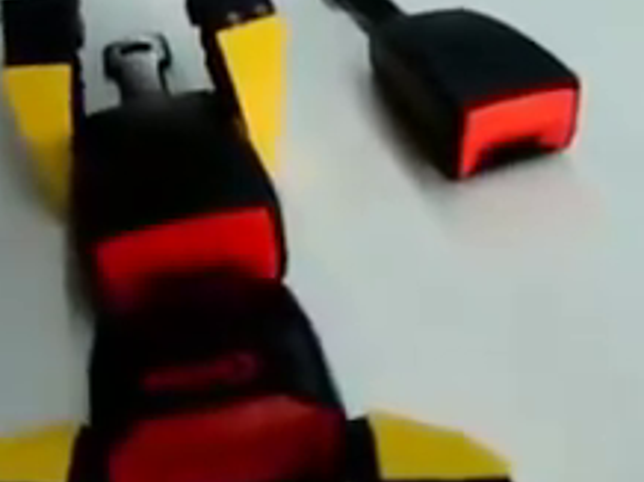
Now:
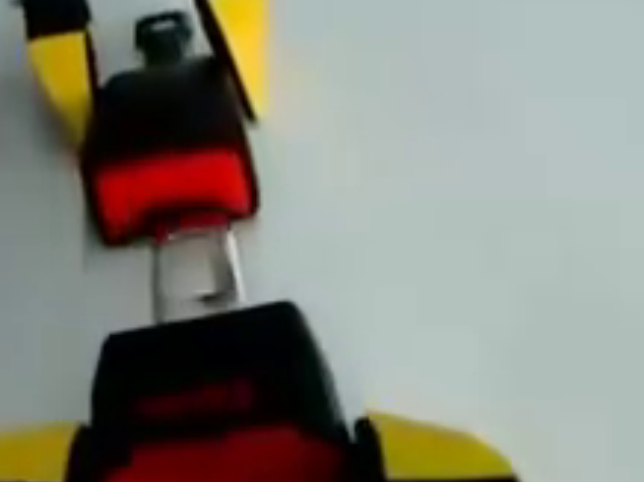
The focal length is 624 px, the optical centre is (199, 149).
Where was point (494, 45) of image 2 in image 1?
[636, 18]
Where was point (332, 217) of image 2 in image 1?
[608, 158]
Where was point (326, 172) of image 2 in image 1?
[581, 122]
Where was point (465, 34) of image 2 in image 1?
[607, 7]
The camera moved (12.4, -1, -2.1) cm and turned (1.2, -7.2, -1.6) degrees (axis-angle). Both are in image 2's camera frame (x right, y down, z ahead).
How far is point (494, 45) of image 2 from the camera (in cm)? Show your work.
Same point in image 1: (636, 18)
Lens distortion: too large to triangulate
Depth by eye ≈ 24.6 cm
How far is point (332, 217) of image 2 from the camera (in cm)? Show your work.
Same point in image 1: (608, 158)
Lens distortion: too large to triangulate
Depth by eye ≈ 18.6 cm
